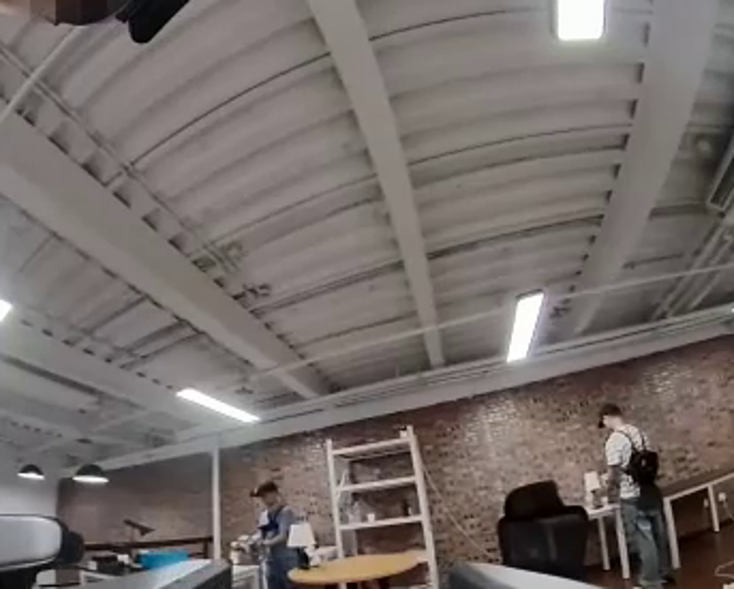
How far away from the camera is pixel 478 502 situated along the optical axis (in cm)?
319.3

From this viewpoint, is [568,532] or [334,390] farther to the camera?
[334,390]

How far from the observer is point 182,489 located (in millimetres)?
4065

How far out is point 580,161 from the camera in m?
2.150

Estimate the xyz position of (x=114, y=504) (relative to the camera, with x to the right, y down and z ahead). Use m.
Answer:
(-4.873, 3.650, 4.147)

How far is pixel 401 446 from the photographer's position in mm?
3438

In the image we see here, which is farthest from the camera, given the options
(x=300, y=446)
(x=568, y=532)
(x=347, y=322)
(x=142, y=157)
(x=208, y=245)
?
(x=300, y=446)

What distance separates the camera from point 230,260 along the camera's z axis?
2.403 meters

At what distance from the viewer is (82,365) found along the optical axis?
2.667 m

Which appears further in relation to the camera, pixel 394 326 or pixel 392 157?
pixel 394 326

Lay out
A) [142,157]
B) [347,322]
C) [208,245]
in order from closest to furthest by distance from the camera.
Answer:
1. [142,157]
2. [208,245]
3. [347,322]

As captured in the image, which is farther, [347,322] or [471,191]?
[347,322]

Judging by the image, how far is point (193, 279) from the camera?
7.418ft

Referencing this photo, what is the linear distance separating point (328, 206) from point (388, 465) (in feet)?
10.252

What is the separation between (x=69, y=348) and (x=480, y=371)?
15.709ft

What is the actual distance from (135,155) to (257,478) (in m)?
4.215

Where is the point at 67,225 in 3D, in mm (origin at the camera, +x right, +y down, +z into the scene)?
(-1576, -495, 1406)

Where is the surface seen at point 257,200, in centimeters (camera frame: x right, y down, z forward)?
(-67.7, -62.4, 206.5)

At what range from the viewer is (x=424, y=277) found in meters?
2.476

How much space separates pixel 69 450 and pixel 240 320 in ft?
17.815

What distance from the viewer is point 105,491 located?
14.260ft

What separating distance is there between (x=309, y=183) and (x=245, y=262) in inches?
32.33

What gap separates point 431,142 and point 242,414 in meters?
3.167
